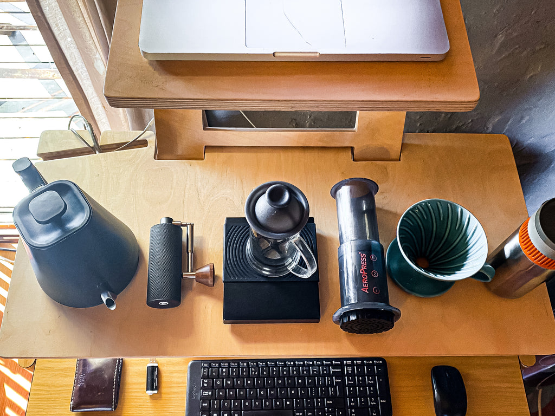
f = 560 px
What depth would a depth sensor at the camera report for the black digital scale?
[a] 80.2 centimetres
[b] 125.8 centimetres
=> a
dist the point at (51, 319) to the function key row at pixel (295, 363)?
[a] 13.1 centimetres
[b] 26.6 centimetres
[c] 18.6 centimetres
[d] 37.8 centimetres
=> d
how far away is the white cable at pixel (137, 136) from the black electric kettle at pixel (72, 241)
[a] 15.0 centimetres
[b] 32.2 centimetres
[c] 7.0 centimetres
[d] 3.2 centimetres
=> b
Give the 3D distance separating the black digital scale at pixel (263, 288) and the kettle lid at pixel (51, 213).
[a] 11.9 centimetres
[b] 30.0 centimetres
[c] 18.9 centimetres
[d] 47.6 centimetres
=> b
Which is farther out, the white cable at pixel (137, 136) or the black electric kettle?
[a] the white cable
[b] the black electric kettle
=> a
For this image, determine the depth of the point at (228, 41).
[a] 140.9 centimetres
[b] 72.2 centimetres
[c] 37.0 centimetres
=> b
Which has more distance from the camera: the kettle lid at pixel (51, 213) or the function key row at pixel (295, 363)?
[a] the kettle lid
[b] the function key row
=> b
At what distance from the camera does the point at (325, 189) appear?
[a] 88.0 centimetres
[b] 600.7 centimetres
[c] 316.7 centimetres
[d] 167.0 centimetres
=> a
